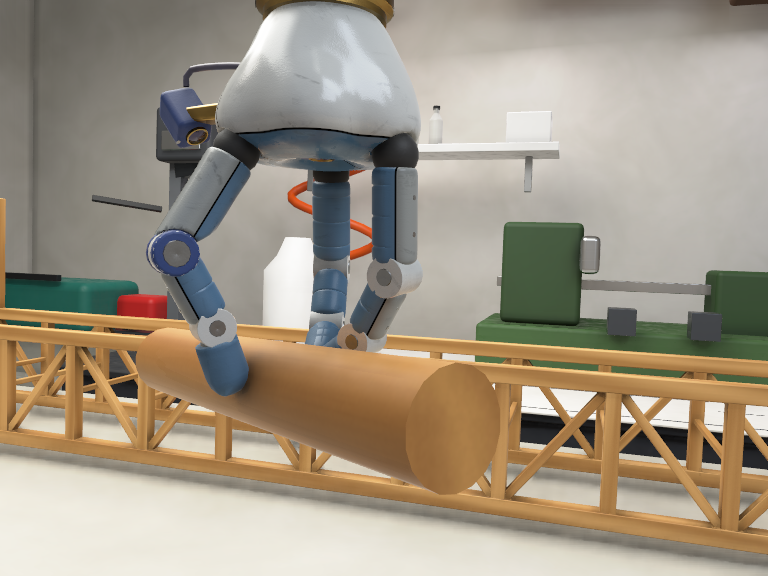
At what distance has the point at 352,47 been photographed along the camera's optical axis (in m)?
0.249

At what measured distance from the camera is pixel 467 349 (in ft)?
4.021

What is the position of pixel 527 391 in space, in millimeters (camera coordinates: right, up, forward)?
(413, -298, 1840)

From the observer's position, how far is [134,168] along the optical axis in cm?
370.8

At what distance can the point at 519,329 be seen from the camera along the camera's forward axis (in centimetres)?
207.6

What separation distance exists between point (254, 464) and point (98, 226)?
316.3 cm

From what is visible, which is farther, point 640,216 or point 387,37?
point 640,216

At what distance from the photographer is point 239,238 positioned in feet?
11.588

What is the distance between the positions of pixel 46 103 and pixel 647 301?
3587mm

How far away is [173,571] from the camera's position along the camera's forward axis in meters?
0.798

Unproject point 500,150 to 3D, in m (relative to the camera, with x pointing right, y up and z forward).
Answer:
(0.477, 0.562, 2.612)

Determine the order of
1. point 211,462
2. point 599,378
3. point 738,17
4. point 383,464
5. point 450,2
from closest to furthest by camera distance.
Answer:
1. point 383,464
2. point 599,378
3. point 211,462
4. point 738,17
5. point 450,2

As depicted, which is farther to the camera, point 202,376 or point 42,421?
point 42,421

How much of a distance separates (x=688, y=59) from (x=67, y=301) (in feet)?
9.461

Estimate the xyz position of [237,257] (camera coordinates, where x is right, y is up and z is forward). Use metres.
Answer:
(-0.812, 0.169, 3.540)

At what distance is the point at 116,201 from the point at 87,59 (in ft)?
5.443

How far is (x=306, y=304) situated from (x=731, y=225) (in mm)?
1915

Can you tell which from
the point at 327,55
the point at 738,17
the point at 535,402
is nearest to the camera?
the point at 327,55

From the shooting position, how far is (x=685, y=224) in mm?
2892

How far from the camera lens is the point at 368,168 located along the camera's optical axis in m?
0.291

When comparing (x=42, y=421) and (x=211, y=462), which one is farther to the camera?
(x=42, y=421)

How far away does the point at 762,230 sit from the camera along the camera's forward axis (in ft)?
9.203

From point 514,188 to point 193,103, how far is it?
289.9 cm
